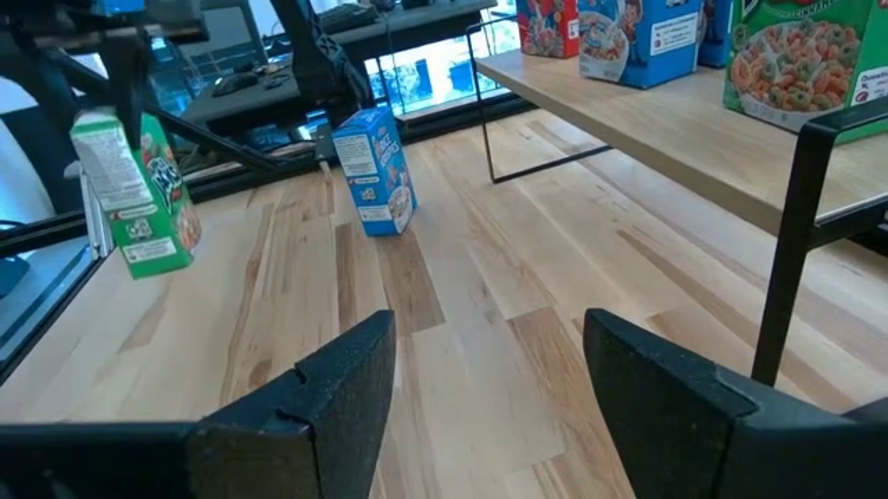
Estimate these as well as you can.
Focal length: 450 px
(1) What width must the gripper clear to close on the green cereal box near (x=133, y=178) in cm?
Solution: 6.5 centimetres.
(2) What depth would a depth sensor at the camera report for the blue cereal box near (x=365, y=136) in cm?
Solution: 44.0 centimetres.
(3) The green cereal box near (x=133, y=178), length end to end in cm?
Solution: 13.0 centimetres.
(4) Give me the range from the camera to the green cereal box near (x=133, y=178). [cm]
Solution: 33.5 centimetres.
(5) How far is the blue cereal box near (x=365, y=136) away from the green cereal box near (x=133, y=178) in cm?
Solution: 19.5 centimetres.
